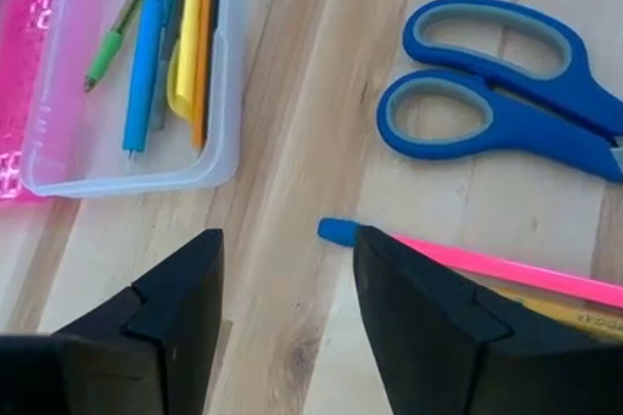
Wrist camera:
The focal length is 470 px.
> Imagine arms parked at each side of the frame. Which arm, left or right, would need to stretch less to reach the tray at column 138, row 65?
left
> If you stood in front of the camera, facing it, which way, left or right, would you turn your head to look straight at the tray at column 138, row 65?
right
